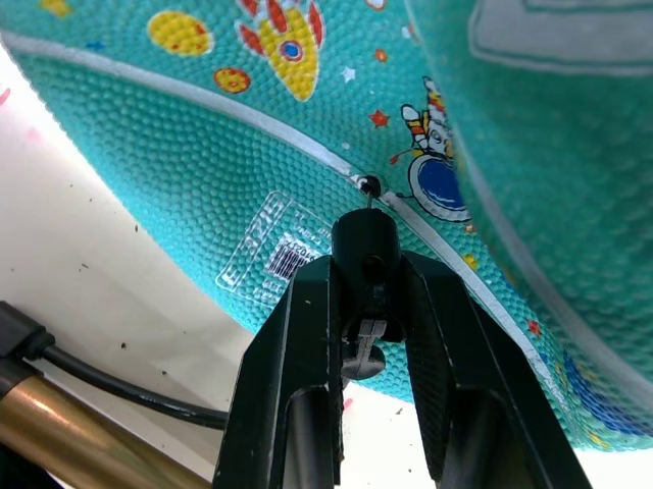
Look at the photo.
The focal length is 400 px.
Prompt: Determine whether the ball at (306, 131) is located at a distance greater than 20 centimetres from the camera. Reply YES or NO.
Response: NO.

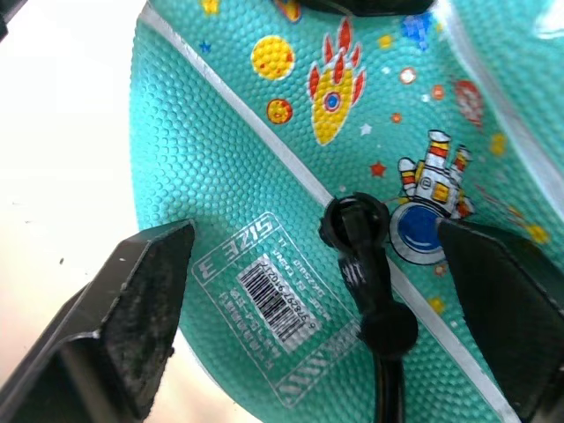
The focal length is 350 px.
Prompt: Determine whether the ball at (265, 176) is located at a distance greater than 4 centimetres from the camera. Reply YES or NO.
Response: YES.

